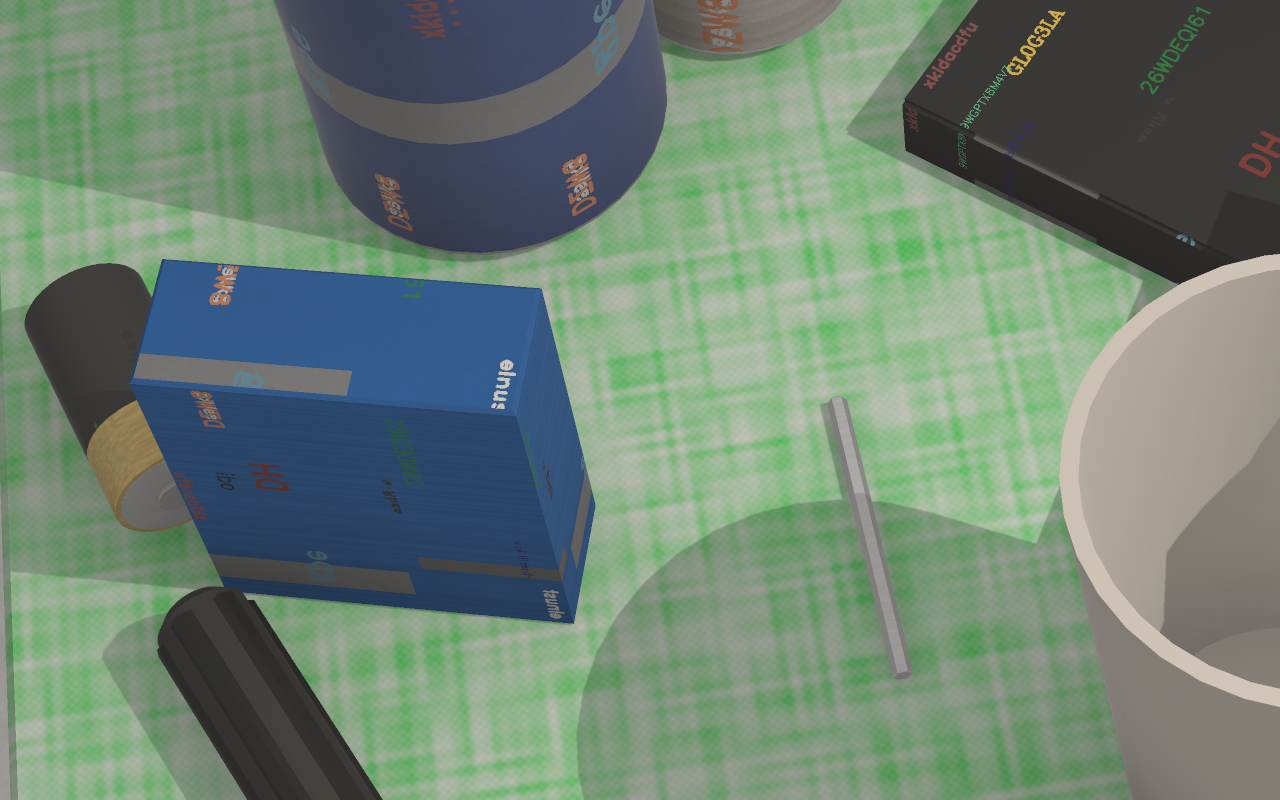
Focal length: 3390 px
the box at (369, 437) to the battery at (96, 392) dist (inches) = 3.5
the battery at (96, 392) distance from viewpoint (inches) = 26.3
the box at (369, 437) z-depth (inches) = 23.8
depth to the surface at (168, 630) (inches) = 25.6
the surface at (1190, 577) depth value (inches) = 24.3
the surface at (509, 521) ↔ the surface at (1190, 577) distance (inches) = 4.9
